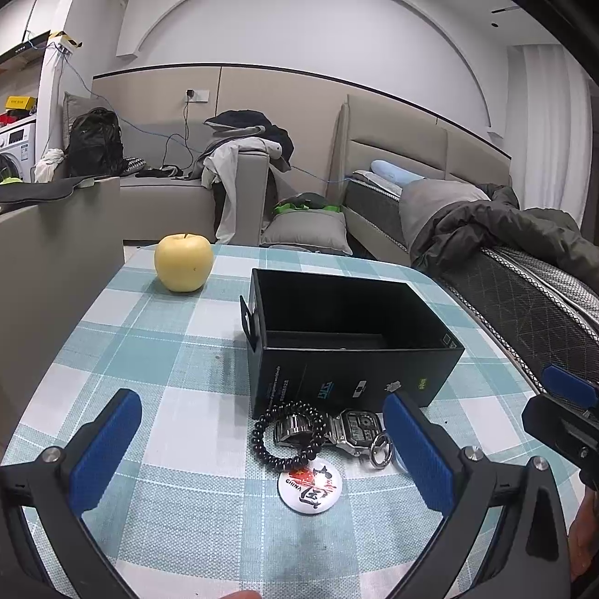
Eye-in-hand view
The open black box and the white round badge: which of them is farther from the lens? The open black box.
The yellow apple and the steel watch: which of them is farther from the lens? The yellow apple.
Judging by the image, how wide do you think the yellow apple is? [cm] Approx. 7.3 cm.
